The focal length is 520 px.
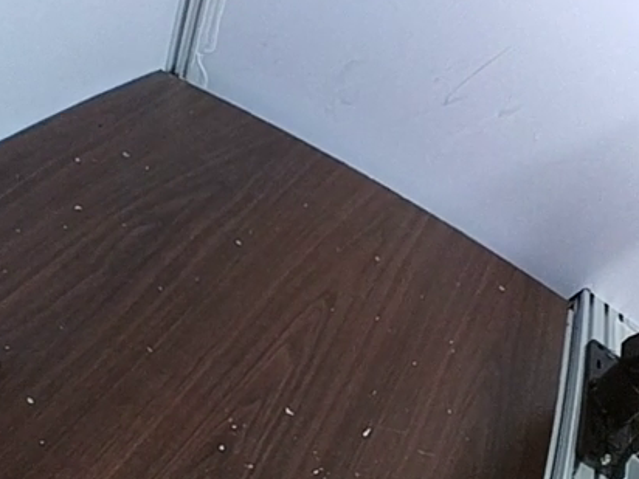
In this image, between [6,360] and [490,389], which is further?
[490,389]

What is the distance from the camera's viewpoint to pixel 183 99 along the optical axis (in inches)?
28.42

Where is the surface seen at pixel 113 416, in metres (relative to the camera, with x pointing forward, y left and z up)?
(0.352, 0.154, -0.129)

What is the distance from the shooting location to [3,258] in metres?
0.420

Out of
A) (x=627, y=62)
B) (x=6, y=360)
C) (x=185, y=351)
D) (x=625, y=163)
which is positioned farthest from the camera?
(x=625, y=163)

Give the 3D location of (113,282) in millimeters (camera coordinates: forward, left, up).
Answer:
(444, 185, -36)

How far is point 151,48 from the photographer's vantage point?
0.730 metres

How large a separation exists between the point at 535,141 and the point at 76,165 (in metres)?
0.573

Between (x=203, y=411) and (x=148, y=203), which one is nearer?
(x=203, y=411)

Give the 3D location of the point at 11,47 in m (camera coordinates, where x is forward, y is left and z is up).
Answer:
(0.491, 0.339, 0.225)

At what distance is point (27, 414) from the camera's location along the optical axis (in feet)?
1.070

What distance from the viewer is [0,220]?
451 mm

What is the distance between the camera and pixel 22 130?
56.2 centimetres

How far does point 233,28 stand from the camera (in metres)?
0.760

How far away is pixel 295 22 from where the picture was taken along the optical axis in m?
0.716

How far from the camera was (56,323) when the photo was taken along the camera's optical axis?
1.290 feet

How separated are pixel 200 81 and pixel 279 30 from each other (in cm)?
17.5

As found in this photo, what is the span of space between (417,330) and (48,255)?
0.373 meters

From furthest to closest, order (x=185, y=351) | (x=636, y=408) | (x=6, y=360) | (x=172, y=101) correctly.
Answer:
(x=172, y=101) → (x=636, y=408) → (x=185, y=351) → (x=6, y=360)

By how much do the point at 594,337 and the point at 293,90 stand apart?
55.7 centimetres

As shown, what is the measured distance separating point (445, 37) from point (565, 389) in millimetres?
460

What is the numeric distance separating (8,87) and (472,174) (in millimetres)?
610
